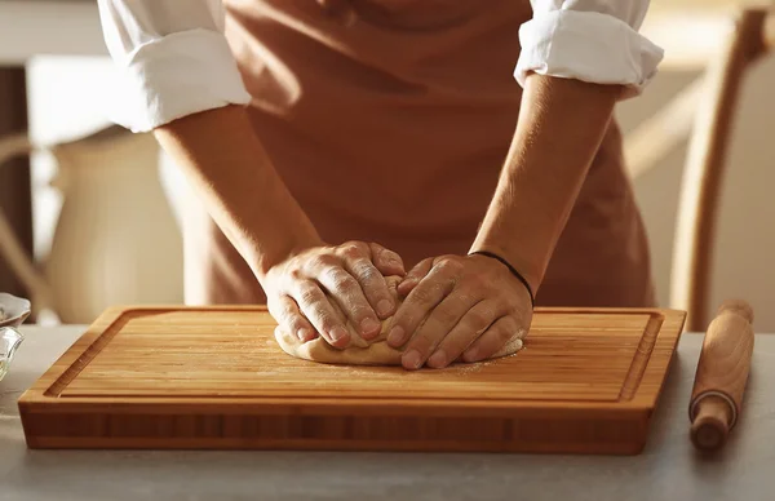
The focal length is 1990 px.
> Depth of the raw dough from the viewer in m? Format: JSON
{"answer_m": 1.46}
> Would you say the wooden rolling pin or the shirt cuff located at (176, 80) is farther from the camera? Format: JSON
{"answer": "shirt cuff"}
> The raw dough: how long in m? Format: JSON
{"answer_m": 0.18}
